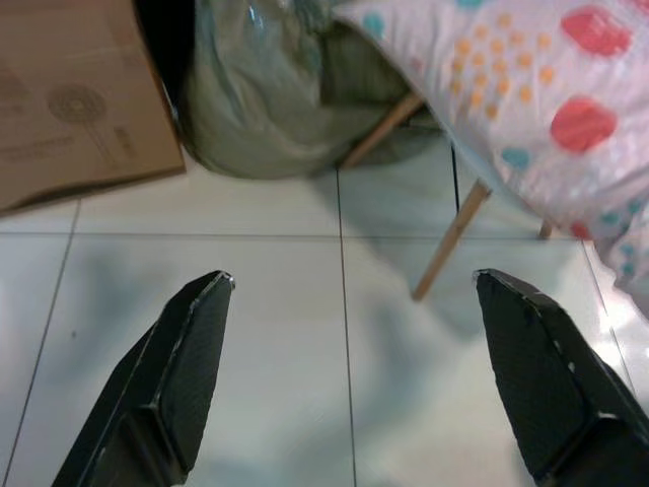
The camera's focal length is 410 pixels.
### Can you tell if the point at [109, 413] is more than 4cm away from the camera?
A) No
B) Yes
B) Yes

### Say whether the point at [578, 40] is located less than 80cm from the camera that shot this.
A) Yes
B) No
A) Yes

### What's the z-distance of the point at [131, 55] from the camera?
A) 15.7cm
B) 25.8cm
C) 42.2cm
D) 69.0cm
D) 69.0cm

